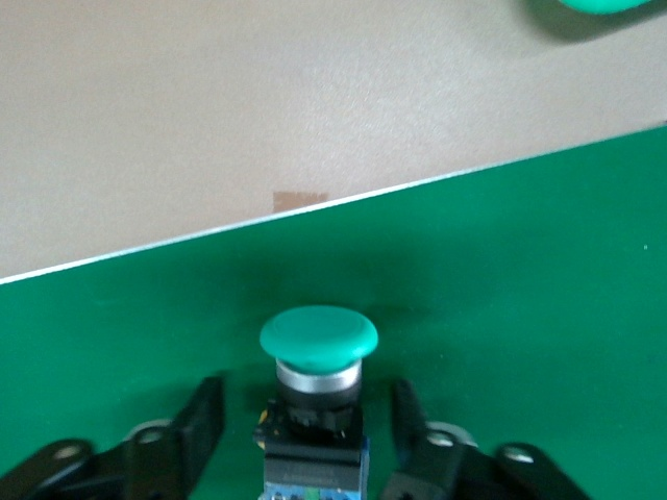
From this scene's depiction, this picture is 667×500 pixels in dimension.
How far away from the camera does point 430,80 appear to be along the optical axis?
7.98 inches

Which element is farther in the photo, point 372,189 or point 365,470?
point 372,189

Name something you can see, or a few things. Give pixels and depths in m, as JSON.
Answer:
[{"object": "green-capped button", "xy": [318, 335], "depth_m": 0.128}]

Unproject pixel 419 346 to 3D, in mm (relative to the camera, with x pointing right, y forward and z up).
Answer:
(31, 148, -35)

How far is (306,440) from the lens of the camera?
5.00 inches

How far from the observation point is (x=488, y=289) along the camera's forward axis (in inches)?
5.65

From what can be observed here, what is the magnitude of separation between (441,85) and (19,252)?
0.252 m

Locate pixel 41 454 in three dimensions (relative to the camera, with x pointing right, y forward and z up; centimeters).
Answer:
(-7.7, 10.4, -5.3)

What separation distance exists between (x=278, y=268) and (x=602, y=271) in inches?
4.52

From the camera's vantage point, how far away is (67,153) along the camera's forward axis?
0.221m

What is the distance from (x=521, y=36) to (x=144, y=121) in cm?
19.9

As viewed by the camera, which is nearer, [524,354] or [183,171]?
[524,354]

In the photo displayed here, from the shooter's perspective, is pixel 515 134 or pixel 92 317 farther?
pixel 515 134

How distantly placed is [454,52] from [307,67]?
0.074 meters

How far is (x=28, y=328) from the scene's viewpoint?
0.509 feet

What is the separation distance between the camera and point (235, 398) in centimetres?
15.5

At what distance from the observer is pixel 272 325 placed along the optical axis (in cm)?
13.7

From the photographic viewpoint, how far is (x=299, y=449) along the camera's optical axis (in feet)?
0.411
